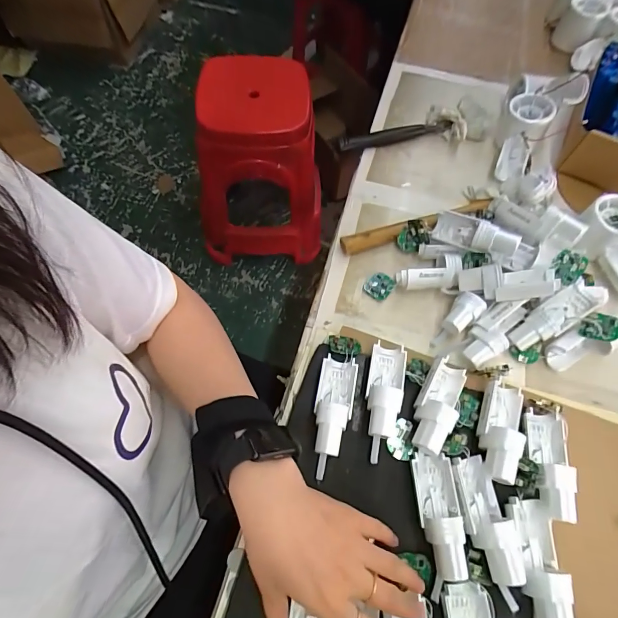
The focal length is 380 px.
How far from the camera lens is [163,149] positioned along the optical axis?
146.5 cm

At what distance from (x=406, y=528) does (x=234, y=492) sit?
159 millimetres

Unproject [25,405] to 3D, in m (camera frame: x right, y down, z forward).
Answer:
(-0.146, 0.050, 0.195)

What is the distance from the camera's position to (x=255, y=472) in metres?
0.27

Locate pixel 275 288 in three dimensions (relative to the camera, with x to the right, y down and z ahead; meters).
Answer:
(-0.111, -0.068, 1.237)

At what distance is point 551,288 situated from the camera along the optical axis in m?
0.37

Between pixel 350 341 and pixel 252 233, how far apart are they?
2.619 ft

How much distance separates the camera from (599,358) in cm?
41.5

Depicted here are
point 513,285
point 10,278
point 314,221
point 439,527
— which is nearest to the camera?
point 10,278

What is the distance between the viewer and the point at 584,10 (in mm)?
605

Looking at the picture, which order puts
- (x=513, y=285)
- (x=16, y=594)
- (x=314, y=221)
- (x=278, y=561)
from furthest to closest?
(x=314, y=221) > (x=513, y=285) > (x=278, y=561) > (x=16, y=594)

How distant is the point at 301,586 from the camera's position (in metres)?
0.26

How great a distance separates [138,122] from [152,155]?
153 millimetres

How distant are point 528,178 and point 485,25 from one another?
0.41 metres

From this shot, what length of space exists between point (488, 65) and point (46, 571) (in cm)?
82.2

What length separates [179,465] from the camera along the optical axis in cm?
35.3

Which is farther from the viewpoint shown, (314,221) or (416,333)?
(314,221)

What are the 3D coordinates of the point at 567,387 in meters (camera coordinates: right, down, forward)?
(0.273, 0.083, 0.400)

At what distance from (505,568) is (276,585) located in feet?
0.57

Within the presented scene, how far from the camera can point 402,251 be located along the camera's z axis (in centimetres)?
45.8

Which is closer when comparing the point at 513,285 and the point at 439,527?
the point at 439,527

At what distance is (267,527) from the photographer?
0.875ft

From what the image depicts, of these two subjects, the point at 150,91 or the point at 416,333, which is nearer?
the point at 416,333
